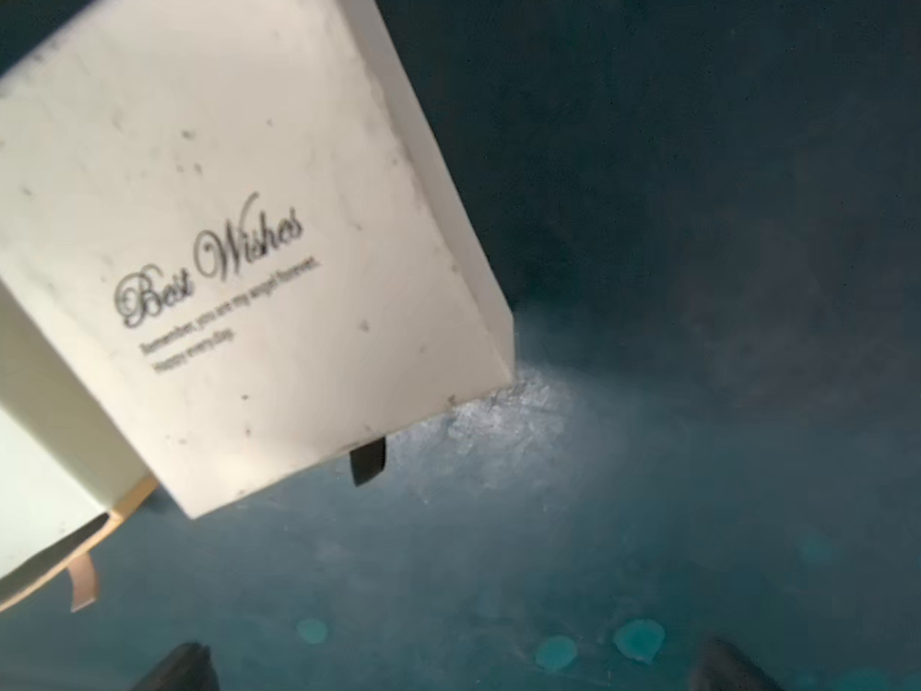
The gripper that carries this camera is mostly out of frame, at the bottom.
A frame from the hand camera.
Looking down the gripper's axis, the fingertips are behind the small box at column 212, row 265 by 1.8 centimetres.
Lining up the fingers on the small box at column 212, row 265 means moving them 3.7 centimetres to the left and 6.9 centimetres up.
